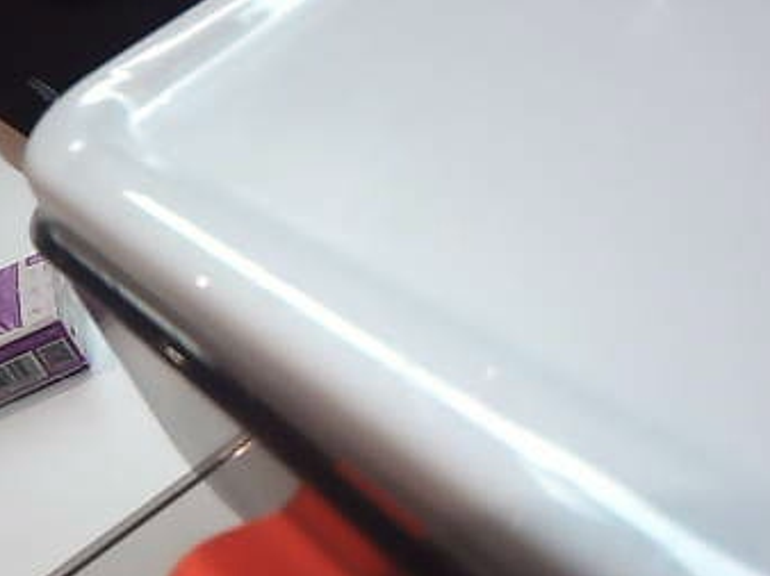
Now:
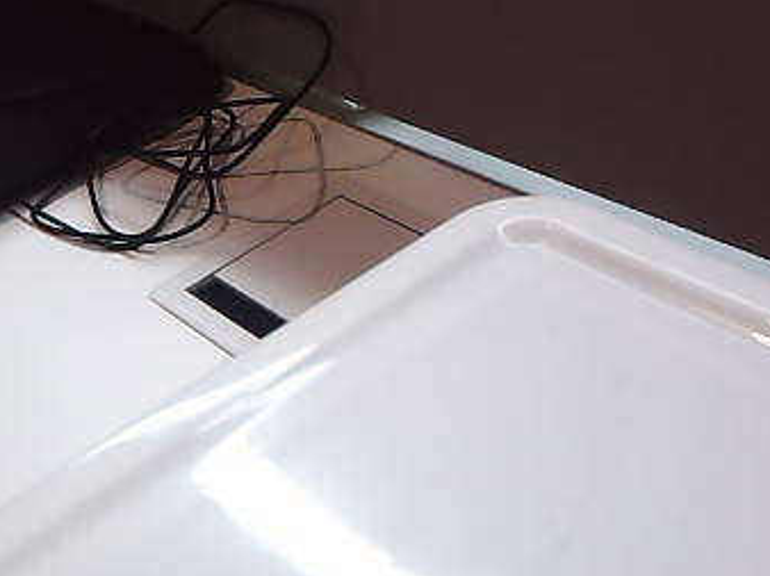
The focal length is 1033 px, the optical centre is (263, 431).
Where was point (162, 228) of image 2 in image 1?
hidden
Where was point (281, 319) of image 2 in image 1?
hidden
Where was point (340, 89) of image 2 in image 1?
out of view
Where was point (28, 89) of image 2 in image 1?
out of view
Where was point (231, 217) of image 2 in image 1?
out of view
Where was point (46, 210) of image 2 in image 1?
hidden
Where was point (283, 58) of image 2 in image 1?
out of view
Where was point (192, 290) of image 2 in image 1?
hidden
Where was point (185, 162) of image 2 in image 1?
out of view
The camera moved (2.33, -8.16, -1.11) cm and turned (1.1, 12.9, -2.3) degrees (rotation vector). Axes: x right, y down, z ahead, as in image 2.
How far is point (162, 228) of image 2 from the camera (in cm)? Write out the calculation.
Same point in image 1: hidden, so can't triangulate
Depth by eye: about 50.3 cm
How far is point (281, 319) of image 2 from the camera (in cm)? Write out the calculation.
Same point in image 1: hidden, so can't triangulate
Depth by eye: about 43.7 cm
